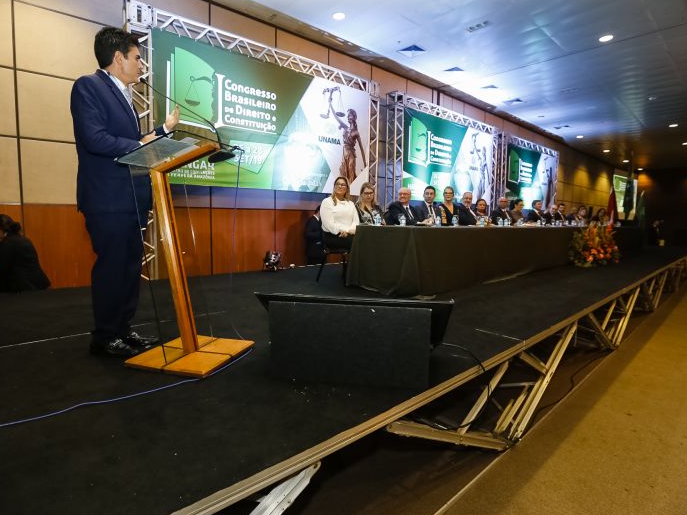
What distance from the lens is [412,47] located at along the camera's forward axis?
576 centimetres

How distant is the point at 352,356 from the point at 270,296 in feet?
1.30

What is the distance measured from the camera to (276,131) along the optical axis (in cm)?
501

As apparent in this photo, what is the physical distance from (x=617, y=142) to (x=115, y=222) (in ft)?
45.2

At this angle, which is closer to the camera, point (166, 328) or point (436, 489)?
point (436, 489)

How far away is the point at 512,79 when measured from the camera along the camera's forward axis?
689cm

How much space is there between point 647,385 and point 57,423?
3381mm

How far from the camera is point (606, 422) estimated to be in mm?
2180

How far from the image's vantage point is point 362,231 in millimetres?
3106

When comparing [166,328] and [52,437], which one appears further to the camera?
[166,328]

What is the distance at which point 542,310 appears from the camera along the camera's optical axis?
8.65 feet

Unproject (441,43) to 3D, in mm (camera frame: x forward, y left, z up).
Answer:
(5612, -1424, 3089)

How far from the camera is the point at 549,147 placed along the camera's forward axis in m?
11.2

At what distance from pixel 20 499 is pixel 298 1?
16.6 feet

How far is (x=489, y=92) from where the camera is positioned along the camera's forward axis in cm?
769

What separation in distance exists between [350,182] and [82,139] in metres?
4.50

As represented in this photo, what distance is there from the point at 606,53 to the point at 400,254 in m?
5.41

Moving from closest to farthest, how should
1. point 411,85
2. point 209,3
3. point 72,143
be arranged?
1. point 72,143
2. point 209,3
3. point 411,85

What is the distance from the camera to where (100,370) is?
1654 mm

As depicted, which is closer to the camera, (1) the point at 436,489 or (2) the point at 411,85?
(1) the point at 436,489

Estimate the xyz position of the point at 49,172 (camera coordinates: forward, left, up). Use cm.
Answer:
(390, 282, 82)

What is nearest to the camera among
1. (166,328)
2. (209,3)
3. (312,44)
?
(166,328)

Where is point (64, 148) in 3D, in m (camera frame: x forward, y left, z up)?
(3.95, 2.71, 1.06)
